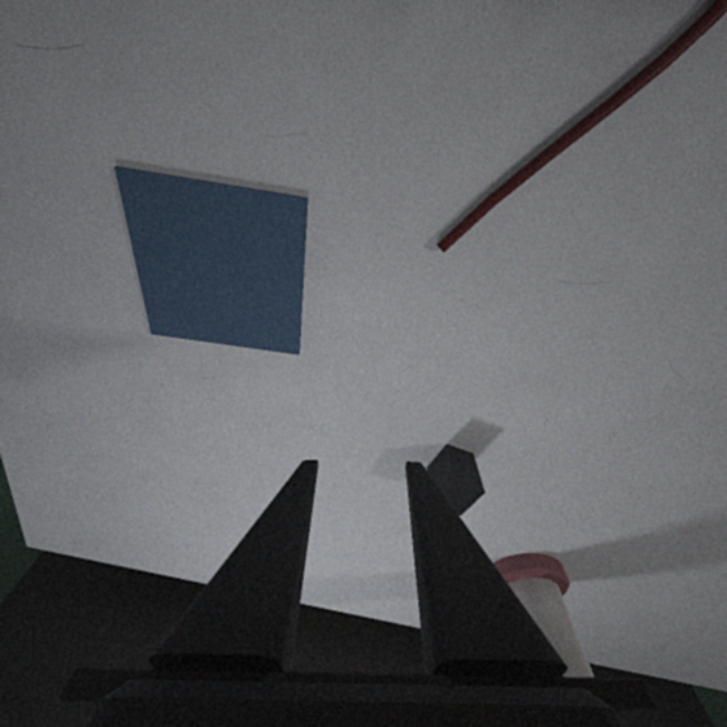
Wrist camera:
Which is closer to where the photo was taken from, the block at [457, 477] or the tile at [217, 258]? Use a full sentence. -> Between the tile at [217, 258] and the block at [457, 477], the nearer to the camera turns out to be the tile.
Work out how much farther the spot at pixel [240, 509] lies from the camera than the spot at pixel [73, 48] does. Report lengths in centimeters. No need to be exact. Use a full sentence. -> Along the optical axis, the spot at pixel [240, 509] is offset behind the spot at pixel [73, 48] by 20 cm.
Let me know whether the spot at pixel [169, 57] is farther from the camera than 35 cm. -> no
